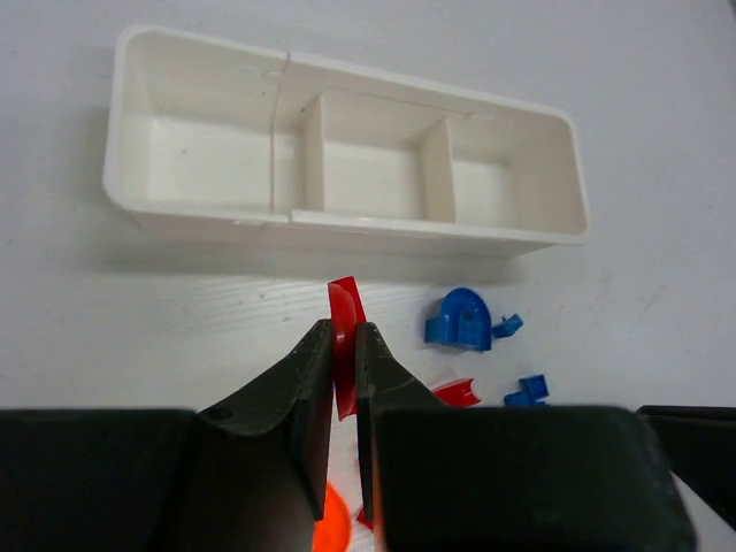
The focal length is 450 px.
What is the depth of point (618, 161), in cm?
41.6
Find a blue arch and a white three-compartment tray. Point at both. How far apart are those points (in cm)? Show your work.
Blue arch: at (460, 320), depth ≈ 29.4 cm
White three-compartment tray: at (345, 219), depth ≈ 23.1 cm
Gap across the image ≈ 9.1 cm
Depth gap = 29.4 − 23.1 = 6.3 cm
Total distance = √(gap across the image² + depth gap²) = √(9.1² + 6.3²) = 11.1 cm
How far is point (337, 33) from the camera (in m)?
0.333
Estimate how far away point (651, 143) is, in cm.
44.0
